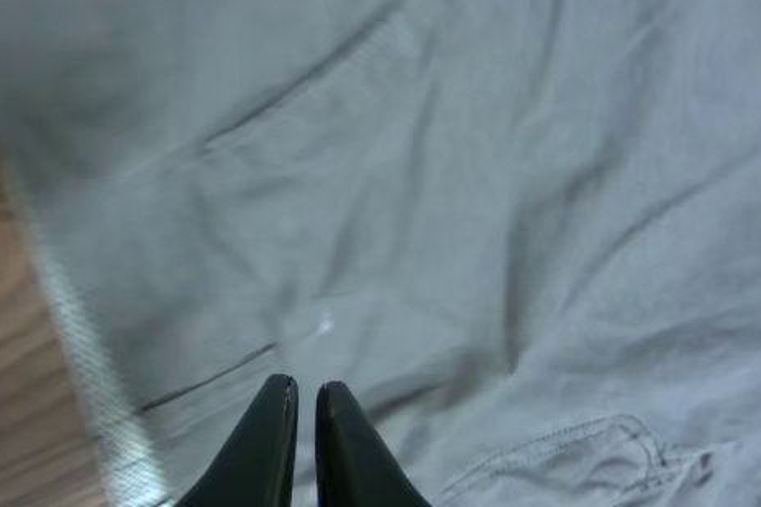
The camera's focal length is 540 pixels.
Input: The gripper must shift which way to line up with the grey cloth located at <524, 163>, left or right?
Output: right
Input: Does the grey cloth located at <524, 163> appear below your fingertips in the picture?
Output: no
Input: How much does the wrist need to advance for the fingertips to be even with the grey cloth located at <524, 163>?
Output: 14 cm
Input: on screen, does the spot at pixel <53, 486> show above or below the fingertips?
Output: below
